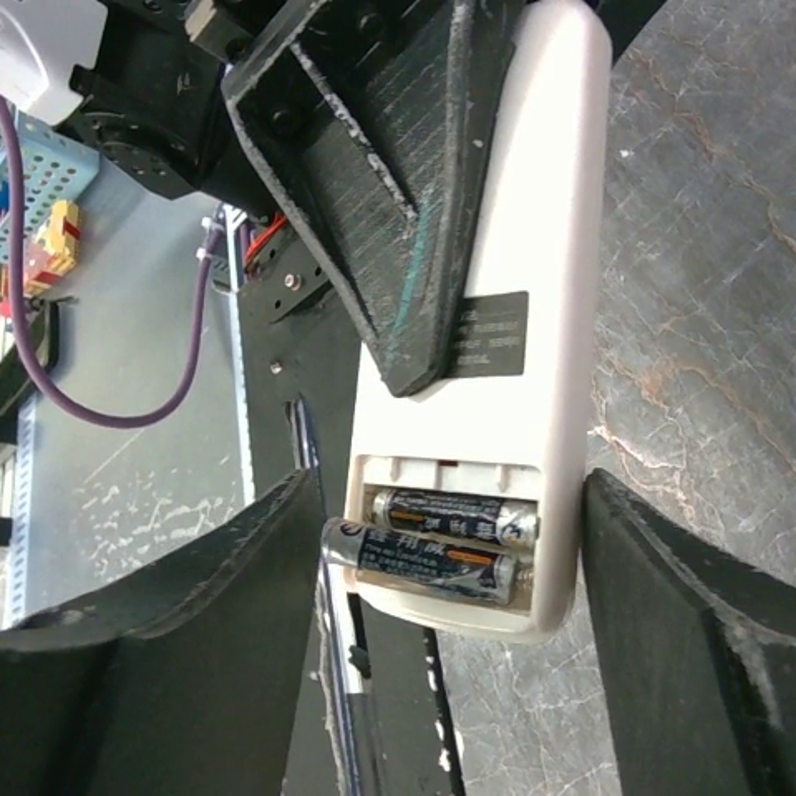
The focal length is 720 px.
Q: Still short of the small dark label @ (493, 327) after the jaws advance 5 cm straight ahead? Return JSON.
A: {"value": false}
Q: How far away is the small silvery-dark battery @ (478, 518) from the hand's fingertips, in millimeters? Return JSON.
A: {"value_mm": 11}
